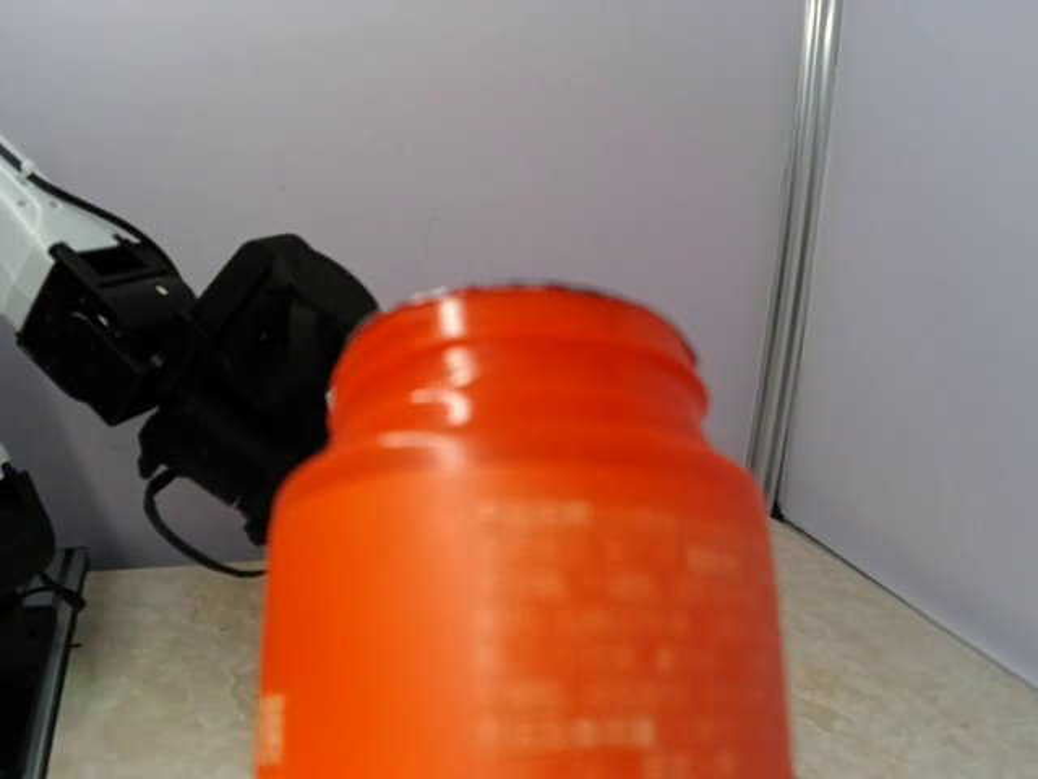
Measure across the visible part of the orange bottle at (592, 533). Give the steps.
Actual span ≈ 4.4 cm
Opposite edges: (273, 533), (766, 533)
Span in the image = 766 - 273 = 493 px
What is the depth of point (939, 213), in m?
0.71
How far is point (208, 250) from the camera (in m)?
0.69
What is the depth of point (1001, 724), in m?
0.54
